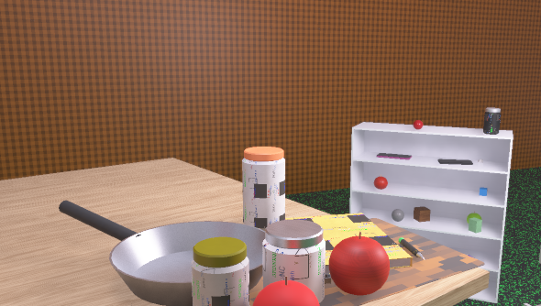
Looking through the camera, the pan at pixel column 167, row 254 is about 844 millimeters away.
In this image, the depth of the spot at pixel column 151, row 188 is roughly 1271 millimeters.
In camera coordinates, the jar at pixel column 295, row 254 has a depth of 638 millimeters.
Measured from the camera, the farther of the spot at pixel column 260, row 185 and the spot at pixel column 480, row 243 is the spot at pixel column 480, row 243.
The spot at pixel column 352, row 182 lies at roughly 2335 millimeters from the camera.
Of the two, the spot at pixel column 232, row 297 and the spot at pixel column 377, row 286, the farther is the spot at pixel column 377, row 286.
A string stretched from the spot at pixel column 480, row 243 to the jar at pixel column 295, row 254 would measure 1955 millimeters.
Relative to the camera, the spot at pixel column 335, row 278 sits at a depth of 688 millimeters.
